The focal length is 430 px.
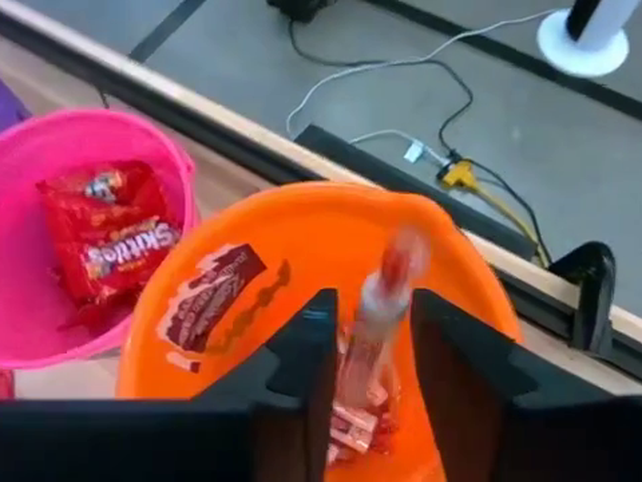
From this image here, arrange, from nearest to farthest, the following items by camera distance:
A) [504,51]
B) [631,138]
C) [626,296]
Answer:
1. [626,296]
2. [631,138]
3. [504,51]

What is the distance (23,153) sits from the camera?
268 millimetres

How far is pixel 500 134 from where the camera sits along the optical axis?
1.308m

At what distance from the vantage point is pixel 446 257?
197mm

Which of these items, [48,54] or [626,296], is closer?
[48,54]

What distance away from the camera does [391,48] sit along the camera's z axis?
4.806 ft

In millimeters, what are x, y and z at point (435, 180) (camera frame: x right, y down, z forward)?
(332, -176, 1254)

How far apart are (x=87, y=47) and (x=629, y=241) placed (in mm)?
1307

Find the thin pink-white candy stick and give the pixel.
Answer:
(376, 315)

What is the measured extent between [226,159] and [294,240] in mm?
165

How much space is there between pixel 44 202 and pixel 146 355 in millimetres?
163

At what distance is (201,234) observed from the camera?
20.4 centimetres

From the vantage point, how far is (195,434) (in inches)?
1.37

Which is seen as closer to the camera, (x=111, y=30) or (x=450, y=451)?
(x=450, y=451)

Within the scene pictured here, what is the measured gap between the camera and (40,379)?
0.320m

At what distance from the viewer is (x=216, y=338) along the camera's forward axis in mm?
244

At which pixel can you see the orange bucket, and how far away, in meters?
[209, 297], 0.225 meters

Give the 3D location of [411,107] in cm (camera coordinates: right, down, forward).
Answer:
(28.6, -42.1, 136.8)

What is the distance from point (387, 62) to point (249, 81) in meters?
0.462
